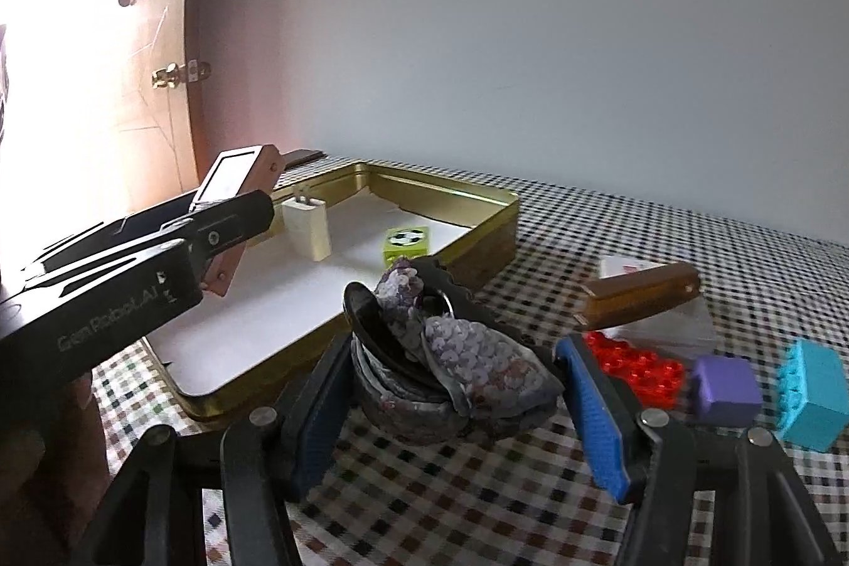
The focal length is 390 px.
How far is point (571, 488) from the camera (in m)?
0.134
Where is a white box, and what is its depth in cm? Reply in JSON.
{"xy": [669, 331], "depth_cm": 19.5}
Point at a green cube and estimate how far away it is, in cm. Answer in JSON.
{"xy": [406, 242], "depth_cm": 26.3}
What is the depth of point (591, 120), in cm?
48.4
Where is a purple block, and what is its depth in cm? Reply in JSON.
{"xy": [725, 388], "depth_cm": 15.3}
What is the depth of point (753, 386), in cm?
15.1
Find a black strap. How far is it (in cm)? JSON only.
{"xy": [452, 360], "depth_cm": 9.5}
